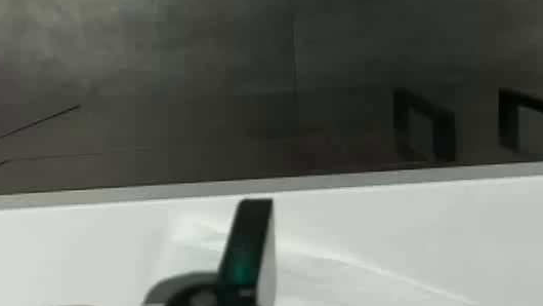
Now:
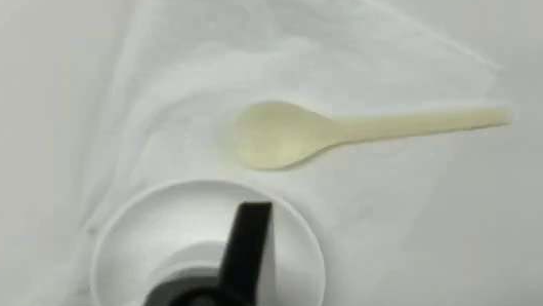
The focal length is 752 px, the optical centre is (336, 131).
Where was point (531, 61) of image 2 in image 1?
[501, 293]
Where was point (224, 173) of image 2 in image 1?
out of view
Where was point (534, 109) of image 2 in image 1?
out of view
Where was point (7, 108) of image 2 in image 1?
out of view
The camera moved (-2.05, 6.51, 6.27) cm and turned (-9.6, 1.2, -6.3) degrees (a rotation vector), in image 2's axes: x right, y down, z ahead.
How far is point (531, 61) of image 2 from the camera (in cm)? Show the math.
In image 1: (501, 293)
Lens distortion: small
Without the rotation = (501, 293) rotated by (9.6, -1.2, 6.3) degrees = (470, 180)
Shift in y = 180 - 61 = 119 px
Pixels from centre = 180 - 131 = 49 px
Depth = (focal length * move down - pixels from centre * move ahead) / shift = (752 * 6.51 - 49 * 6.27) / 119 = (4895.52 - 307.23) / 119 = 4588.29 / 119 = 38.6 cm
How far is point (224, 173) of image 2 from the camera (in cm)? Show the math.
In image 1: out of view, so can't triangulate
Estimated depth ≈ 38.7 cm
